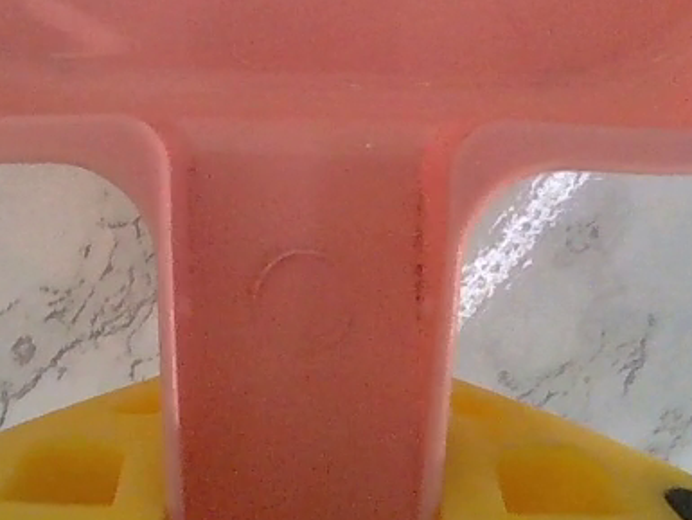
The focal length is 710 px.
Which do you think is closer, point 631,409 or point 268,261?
point 268,261

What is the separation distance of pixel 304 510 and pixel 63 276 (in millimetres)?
72

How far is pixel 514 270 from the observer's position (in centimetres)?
12.9

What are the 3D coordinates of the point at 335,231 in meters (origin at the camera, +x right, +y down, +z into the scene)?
(-0.001, -0.002, 0.058)

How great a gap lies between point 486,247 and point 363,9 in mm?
51

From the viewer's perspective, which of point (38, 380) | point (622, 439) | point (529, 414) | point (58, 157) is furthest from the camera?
point (622, 439)

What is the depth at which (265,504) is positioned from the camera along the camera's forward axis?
0.07m

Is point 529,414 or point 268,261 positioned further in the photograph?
point 529,414

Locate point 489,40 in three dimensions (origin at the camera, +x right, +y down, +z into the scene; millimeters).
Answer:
(19, -30, 94)

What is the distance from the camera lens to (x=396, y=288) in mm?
59

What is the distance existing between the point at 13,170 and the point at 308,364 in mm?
74

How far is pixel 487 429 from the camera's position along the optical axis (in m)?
0.07

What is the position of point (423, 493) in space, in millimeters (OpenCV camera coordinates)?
(7, 21, 65)

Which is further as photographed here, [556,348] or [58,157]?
[556,348]

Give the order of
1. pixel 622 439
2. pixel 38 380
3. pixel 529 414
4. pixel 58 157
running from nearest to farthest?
pixel 58 157
pixel 529 414
pixel 38 380
pixel 622 439

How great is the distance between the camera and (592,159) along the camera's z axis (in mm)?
57

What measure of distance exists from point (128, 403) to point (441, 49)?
60 millimetres

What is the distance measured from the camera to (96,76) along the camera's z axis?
9.0 centimetres

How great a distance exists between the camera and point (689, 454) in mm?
153

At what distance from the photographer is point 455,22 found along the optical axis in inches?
3.68

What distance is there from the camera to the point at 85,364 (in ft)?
0.41

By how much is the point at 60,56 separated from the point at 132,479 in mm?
56
